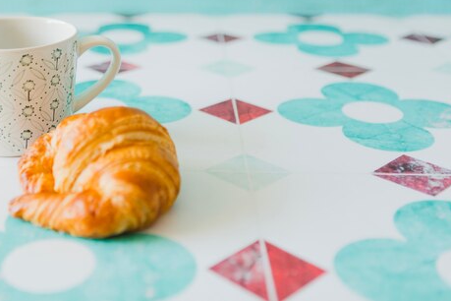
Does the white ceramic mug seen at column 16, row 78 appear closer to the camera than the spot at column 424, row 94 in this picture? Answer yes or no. Yes.
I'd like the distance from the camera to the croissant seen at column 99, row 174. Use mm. 539 millimetres.
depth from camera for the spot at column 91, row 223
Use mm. 521 millimetres.
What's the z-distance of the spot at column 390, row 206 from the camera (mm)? 572 millimetres.
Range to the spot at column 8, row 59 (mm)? 587 millimetres.
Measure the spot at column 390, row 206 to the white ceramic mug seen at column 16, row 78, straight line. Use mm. 253 millimetres.
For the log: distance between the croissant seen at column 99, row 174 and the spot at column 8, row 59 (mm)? 105 millimetres.
